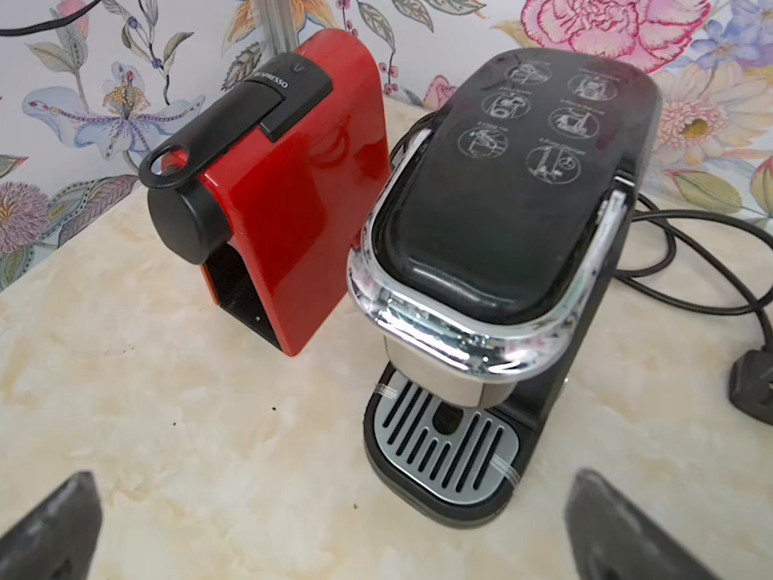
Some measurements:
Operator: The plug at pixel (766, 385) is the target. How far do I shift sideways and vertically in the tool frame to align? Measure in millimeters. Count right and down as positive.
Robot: 322, 165
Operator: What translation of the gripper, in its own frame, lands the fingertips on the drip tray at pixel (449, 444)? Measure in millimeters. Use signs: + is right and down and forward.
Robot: 85, 199, 188
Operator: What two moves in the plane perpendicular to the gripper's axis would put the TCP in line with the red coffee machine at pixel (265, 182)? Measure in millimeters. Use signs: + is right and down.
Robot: -48, 27
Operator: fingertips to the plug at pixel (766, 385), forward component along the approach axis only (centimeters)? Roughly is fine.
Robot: 21
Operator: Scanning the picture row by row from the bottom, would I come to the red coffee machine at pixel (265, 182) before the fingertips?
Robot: no
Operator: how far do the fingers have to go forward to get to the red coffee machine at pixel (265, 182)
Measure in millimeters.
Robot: 241
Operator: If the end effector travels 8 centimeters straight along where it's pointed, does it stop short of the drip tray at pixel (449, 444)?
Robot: yes
